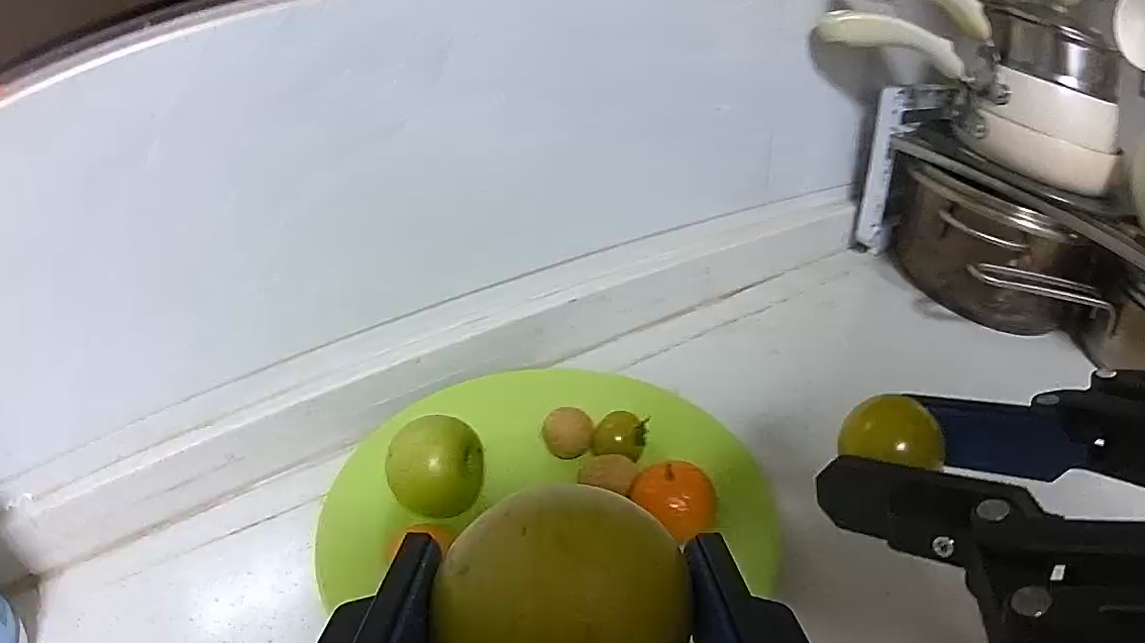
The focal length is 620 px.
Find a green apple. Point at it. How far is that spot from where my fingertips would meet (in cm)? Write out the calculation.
Where the fingertips would meet: at (558, 550), depth ≈ 13.1 cm
Green apple: at (436, 457), depth ≈ 28.5 cm
Ahead = object depth − fingertip depth = 28.5 − 13.1 = 15.4 cm
Right of the fingertips ≈ -5.7 cm
Down from the fingertips ≈ -0.2 cm
Straight-line distance = √(ahead² + right² + down²) = √(15.4² + (-5.7)² + (-0.2)²) = 16.4 cm
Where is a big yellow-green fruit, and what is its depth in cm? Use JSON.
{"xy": [559, 612], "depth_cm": 9.2}
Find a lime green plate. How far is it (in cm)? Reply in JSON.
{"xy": [504, 407], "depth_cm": 36.0}
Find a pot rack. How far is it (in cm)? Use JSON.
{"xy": [913, 115], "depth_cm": 46.1}
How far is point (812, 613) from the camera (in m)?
0.259
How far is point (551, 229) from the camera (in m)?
0.380
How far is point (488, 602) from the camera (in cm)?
9.4
